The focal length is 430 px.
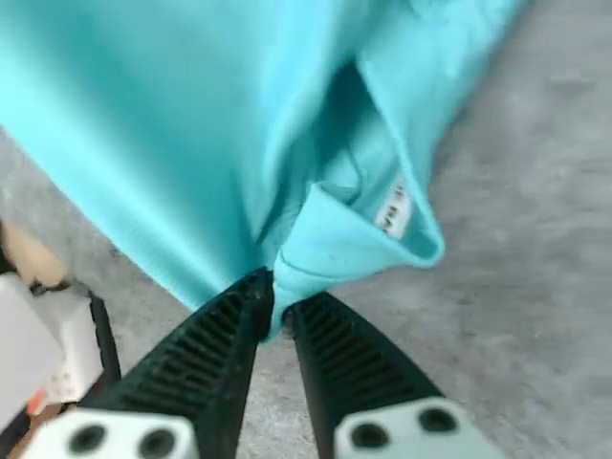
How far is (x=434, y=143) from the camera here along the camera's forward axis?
0.377ft

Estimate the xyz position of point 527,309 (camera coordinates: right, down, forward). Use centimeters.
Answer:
(7.5, 2.9, 14.5)

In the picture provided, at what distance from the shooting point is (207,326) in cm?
10.3

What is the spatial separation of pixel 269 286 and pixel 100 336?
0.334 feet

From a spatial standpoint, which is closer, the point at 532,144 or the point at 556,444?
the point at 532,144

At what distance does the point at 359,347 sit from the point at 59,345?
135 mm

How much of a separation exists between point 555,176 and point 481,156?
2.1 centimetres

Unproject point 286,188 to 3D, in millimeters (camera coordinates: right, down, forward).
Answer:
(-4, -10, 123)

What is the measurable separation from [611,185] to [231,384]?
114mm

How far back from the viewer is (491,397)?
0.167 m

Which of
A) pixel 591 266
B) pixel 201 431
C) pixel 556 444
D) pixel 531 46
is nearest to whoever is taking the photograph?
pixel 201 431

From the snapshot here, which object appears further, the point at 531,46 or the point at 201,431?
the point at 531,46

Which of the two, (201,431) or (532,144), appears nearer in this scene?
(201,431)

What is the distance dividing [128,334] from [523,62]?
17.2 cm

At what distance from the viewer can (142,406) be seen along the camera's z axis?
0.082 metres

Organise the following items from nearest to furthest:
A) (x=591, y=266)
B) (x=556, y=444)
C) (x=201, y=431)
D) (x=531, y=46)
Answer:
(x=201, y=431) < (x=531, y=46) < (x=591, y=266) < (x=556, y=444)

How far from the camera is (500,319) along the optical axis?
0.149 metres

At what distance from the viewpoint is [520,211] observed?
0.129 metres

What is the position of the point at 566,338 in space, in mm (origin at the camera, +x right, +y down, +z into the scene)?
(91, 39, 148)

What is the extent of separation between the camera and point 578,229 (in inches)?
5.06

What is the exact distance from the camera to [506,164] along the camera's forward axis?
0.403ft

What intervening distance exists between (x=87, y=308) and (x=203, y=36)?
12.1cm

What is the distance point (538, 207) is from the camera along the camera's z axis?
12.7 centimetres
